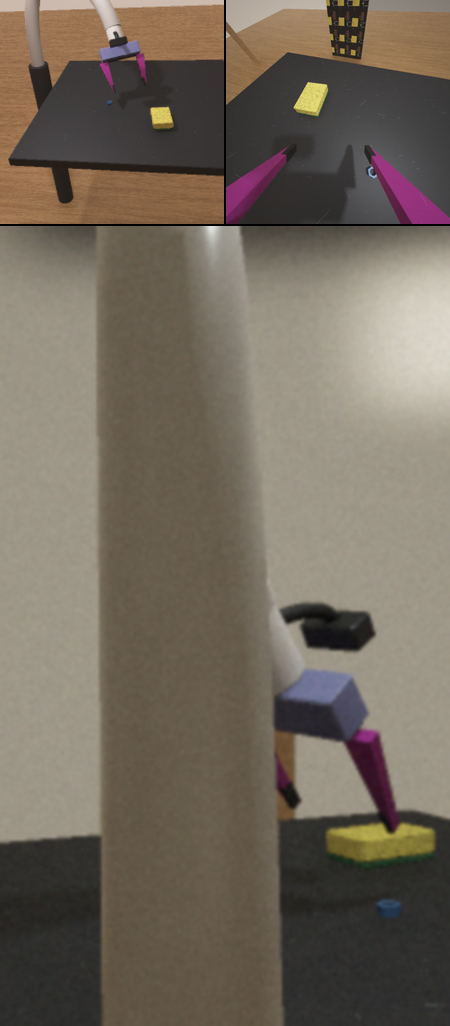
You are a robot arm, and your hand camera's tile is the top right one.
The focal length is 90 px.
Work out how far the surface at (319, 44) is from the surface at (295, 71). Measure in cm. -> Roughly 235.3 centimetres in a straight line.
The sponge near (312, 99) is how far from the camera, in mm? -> Around 241 millimetres.
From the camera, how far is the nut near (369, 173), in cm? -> I'd say 17.0 centimetres.
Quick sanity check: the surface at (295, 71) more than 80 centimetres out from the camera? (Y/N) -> N
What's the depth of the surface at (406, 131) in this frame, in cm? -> Close to 21.2 centimetres.
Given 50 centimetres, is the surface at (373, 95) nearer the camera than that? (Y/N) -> Y
